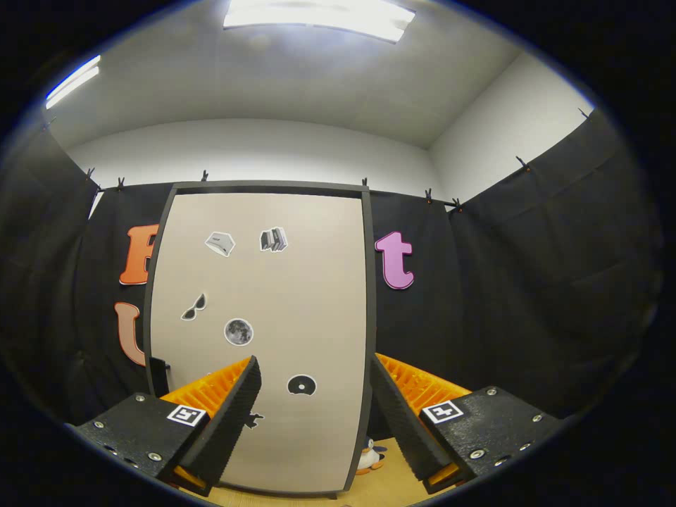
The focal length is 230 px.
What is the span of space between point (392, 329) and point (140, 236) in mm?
1092

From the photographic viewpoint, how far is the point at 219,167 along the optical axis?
1212 mm

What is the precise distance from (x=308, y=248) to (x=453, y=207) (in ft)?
3.605

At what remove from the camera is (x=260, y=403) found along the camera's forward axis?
264mm

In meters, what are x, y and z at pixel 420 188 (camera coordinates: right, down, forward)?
(0.642, -0.573, 1.635)

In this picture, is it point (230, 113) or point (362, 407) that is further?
point (230, 113)

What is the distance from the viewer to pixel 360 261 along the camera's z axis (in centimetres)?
36.2

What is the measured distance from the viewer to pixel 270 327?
0.309 metres

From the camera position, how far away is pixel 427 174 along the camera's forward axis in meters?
1.721

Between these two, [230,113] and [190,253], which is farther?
[230,113]

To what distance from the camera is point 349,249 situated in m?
0.366

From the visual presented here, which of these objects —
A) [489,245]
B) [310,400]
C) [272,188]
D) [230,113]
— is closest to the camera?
[310,400]

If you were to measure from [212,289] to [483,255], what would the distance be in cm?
109.0

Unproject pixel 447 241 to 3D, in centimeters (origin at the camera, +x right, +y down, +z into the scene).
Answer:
(54.0, -7.3, 104.8)

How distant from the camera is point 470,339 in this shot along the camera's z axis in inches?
35.12

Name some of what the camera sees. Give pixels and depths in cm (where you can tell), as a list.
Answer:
- small penguin toy [367, 457]
- shoe cabinet [261, 281]: 32.9 cm
- small dark handle [158, 377]: 23.7 cm

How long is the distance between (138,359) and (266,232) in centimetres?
75.9

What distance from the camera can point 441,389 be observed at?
81 millimetres
